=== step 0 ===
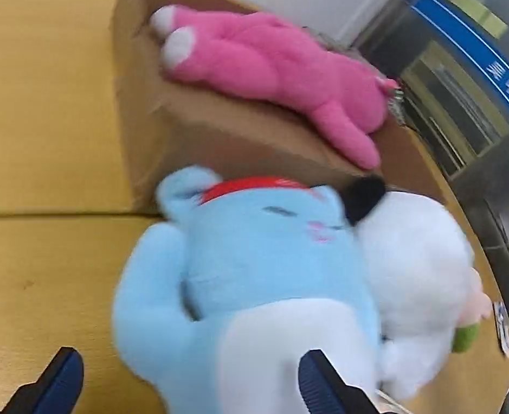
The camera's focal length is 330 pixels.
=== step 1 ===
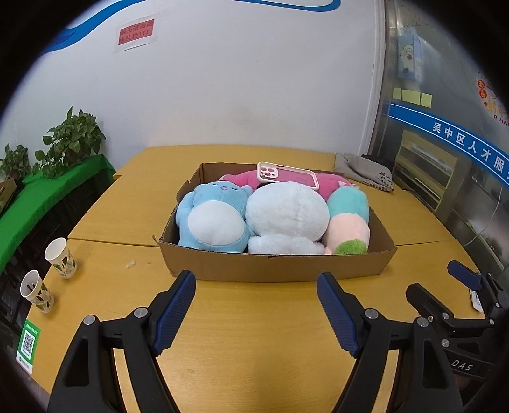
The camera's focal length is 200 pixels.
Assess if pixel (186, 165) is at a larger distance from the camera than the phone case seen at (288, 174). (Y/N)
Y
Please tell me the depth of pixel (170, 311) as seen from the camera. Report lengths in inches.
around 3.0 inches
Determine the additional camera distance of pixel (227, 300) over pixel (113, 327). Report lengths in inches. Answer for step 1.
around 9.2 inches
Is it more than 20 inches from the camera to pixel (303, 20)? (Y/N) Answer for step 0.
Y
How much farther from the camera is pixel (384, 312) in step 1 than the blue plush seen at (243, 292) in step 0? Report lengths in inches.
4.6 inches
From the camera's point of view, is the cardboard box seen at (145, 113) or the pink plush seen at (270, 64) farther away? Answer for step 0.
the pink plush
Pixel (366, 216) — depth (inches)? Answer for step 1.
around 13.7 inches
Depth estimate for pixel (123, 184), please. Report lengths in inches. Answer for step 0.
around 9.9 inches
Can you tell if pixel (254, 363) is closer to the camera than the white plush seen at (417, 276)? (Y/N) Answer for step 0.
Y
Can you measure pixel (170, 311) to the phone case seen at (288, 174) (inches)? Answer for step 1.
around 16.5 inches
